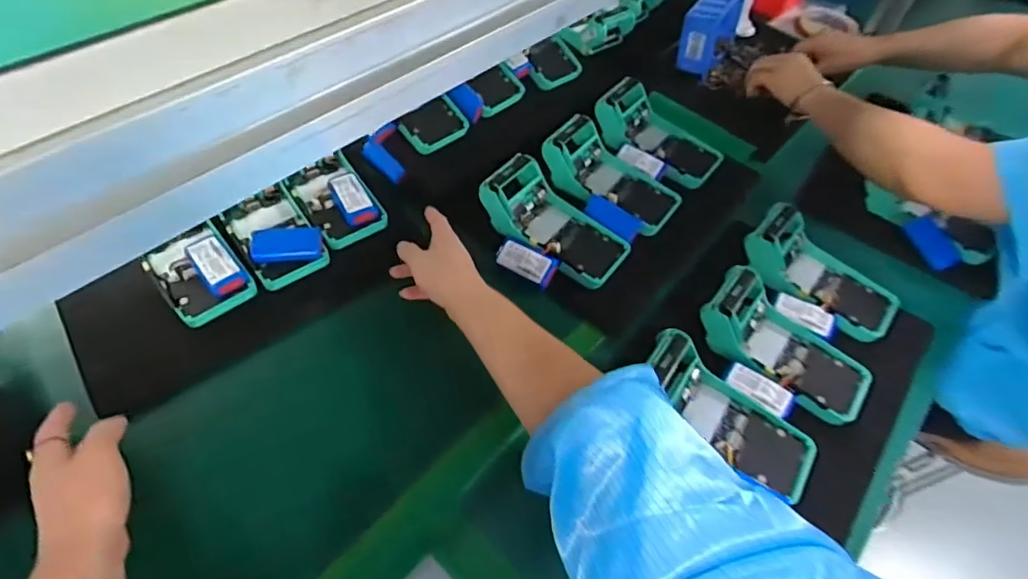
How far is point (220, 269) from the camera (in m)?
0.522
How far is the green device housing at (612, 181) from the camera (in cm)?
64.6
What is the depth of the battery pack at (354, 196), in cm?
59.5
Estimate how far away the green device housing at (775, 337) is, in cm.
53.0
